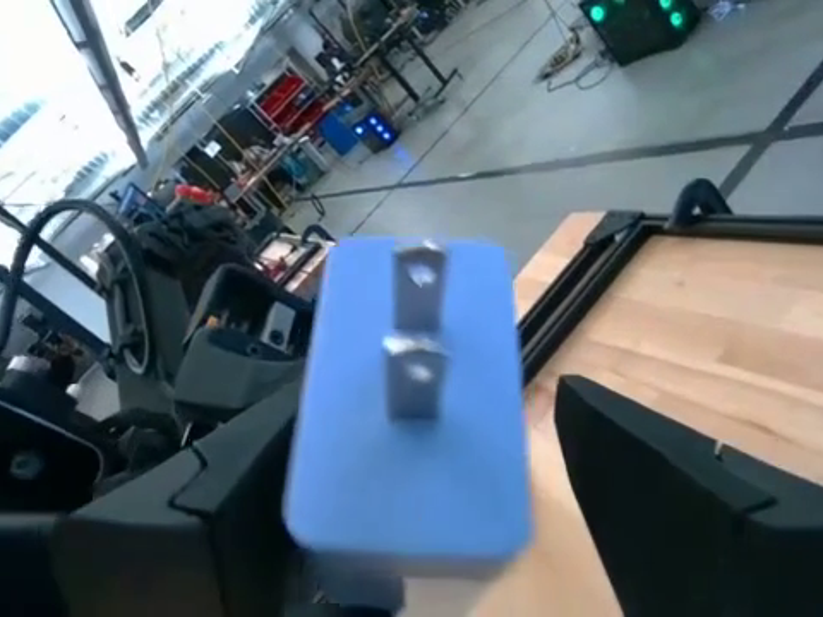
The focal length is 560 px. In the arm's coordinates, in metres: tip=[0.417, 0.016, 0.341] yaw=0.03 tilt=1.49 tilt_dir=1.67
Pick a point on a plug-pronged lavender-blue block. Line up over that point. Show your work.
Plug-pronged lavender-blue block: at (407, 503)
Where the gripper would land: below the image
Error right in the image: about 0.005 m
Error up in the image: about -0.041 m (measured parallel to the ground, though from here the point appears above the landing spot)
Image right, in the arm's axes = (cos(yaw), sin(yaw)) = (cos(0.03), sin(0.03)) = (1.000, 0.030)
Image up, in the arm's axes = (-sin(yaw), cos(yaw)) = (-0.030, 1.000)
Move = error right * image right + error up * image up = 0.005 * (1.000, 0.030) + (-0.041) * (-0.030, 1.000) = (0.006, -0.041) m
New position = tip + move = (0.417, 0.016) + (0.006, -0.041) = (0.423, -0.025) m
Distance to move = sqrt(0.006^2 + (-0.041)^2) = 0.041 m
Lined up before moving (within 0.02 m)? 0.041 >= 0.02, so no
